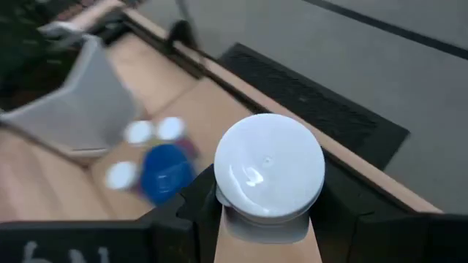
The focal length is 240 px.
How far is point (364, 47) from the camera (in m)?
1.49
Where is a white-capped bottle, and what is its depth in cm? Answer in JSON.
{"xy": [268, 175], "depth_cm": 8.1}
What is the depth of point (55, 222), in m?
0.04
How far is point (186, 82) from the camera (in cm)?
39.7
